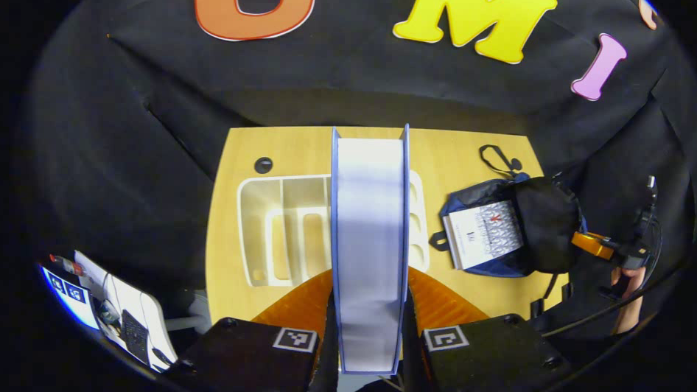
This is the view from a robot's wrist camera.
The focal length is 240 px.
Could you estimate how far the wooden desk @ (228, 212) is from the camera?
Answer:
55.9 centimeters.
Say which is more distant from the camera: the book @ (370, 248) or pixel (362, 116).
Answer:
Pixel (362, 116).
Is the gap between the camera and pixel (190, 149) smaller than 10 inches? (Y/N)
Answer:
N.
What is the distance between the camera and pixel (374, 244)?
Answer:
12.3 centimeters.
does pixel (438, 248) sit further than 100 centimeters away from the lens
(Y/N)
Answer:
N.
